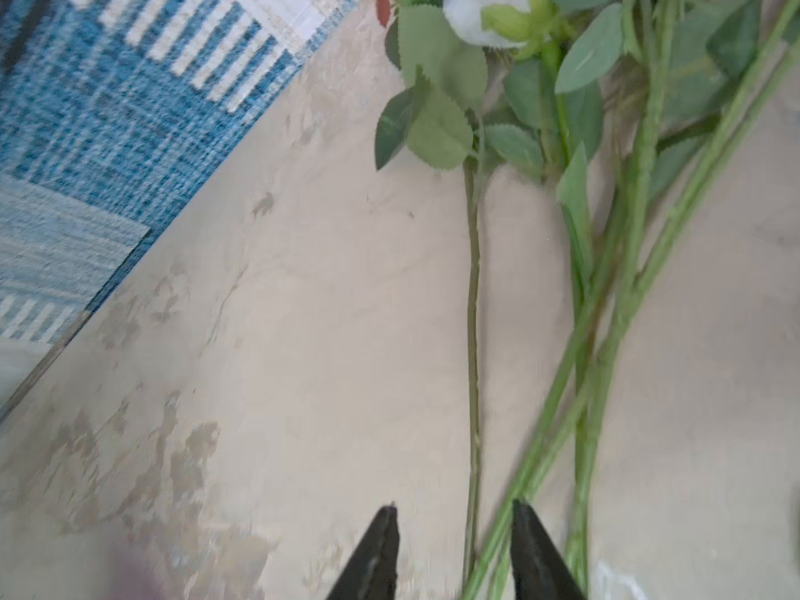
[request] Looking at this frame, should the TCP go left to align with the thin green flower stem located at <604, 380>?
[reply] Nope
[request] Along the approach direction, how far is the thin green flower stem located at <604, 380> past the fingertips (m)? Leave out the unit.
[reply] 0.061
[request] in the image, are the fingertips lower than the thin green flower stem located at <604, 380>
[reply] Yep
